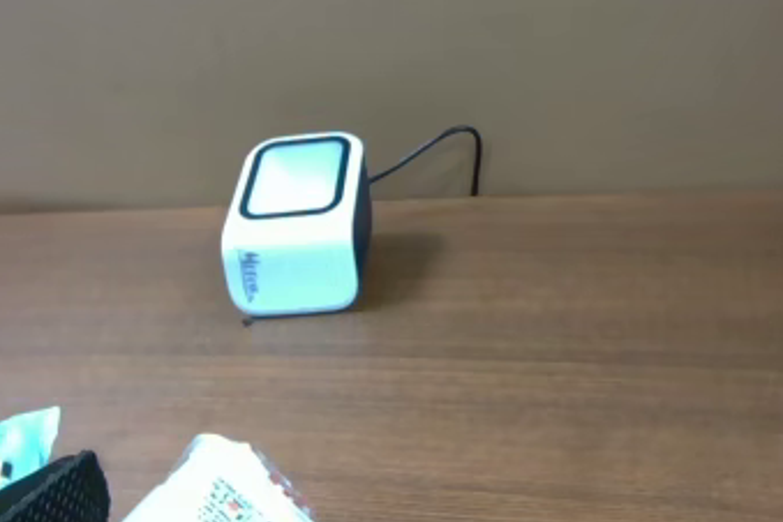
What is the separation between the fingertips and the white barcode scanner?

406 millimeters.

